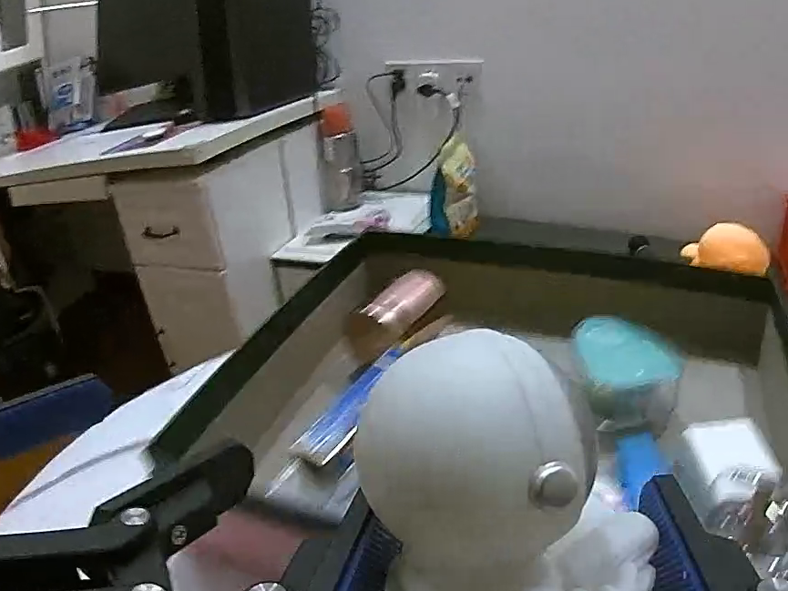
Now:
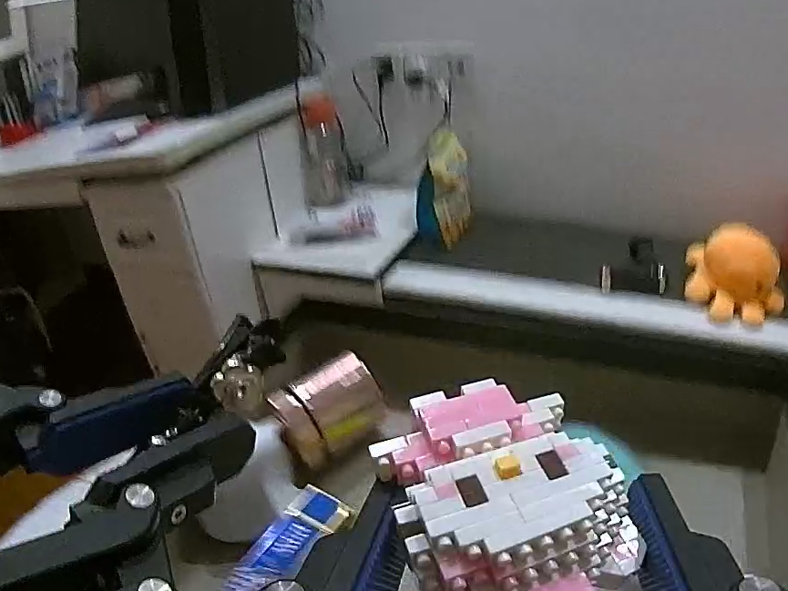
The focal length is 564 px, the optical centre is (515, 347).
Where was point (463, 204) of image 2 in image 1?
[471, 205]
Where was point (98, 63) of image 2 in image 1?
[118, 70]
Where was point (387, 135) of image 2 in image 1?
[399, 142]
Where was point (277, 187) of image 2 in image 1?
[295, 188]
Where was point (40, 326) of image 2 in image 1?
[53, 325]
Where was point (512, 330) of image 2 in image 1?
[547, 253]
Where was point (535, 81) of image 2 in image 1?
[539, 92]
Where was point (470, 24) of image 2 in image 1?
[479, 38]
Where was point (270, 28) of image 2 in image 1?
[290, 39]
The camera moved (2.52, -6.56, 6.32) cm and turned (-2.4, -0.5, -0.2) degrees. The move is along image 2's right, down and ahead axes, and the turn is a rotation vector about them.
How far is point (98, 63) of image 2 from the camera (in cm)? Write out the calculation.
In image 1: (118, 70)
Lens distortion: too large to triangulate
Estimated depth ~ 109.1 cm
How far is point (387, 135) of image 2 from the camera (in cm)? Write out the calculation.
In image 1: (399, 142)
Lens distortion: too large to triangulate
Estimated depth ~ 123.4 cm
